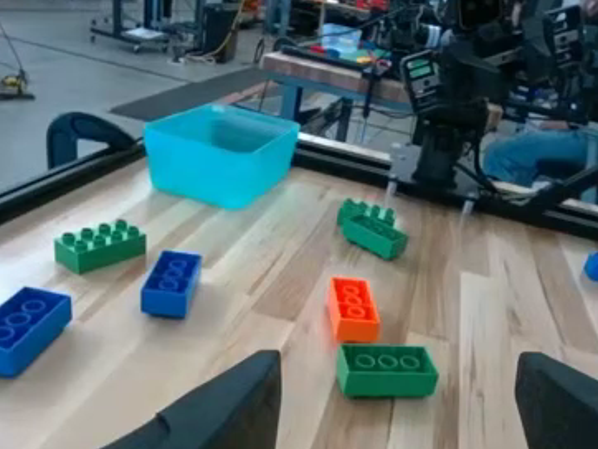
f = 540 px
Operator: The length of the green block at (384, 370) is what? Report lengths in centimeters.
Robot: about 6.8 cm
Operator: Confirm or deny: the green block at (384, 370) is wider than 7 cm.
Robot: no
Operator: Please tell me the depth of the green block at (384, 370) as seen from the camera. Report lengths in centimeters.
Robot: about 35.9 cm
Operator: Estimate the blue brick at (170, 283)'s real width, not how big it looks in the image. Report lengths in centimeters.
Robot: about 3.7 cm
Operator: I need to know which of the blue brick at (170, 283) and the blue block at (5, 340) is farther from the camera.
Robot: the blue brick
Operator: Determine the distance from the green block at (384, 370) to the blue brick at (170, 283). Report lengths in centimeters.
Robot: about 17.1 cm
